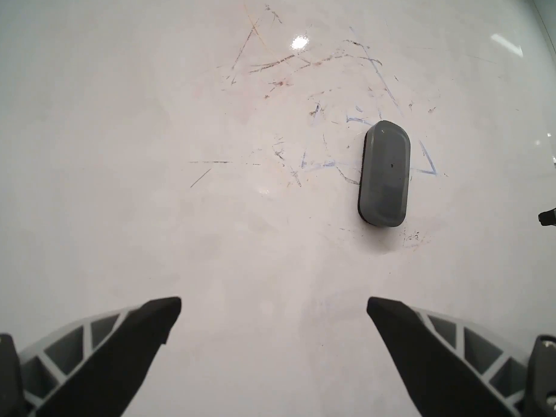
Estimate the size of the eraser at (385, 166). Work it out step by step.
Actual size ≈ 12.6 cm
Opposite edges: (380, 227), (390, 121)
Size in the image = √((390 - 380)² + (227 - 121)²) = 106 px
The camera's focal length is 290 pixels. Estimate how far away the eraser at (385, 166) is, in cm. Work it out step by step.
Depth = focal length · actual size / size in the image = 290 · 12.6 / 106 = 34.5 cm
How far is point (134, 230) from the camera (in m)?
0.24
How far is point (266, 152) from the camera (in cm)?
29.6
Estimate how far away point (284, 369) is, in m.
0.28
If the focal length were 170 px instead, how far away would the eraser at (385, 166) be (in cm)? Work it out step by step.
Depth = focal length · actual size / size in the image = 170 · 12.6 / 106 = 20.2 cm
